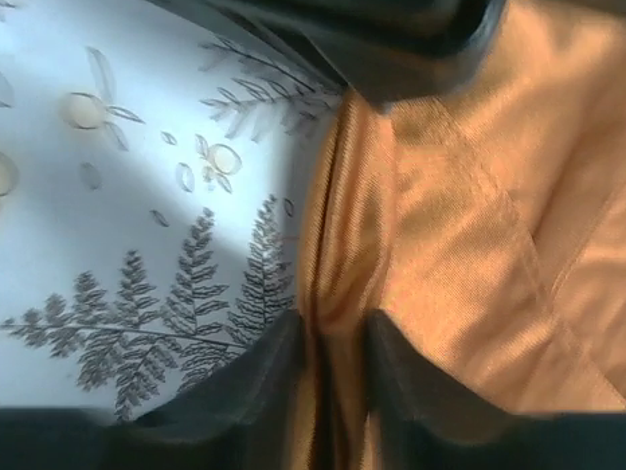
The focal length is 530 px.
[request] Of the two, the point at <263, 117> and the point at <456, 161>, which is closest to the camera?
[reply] The point at <263, 117> is closer.
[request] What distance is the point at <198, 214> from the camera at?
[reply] Maybe 5.4 inches.
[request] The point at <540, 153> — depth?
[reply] Estimated at 7.3 inches.
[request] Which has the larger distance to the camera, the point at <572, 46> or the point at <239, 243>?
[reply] The point at <572, 46> is more distant.
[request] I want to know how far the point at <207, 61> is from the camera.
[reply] Approximately 5.1 inches.
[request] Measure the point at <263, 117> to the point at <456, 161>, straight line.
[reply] roughly 2.6 inches
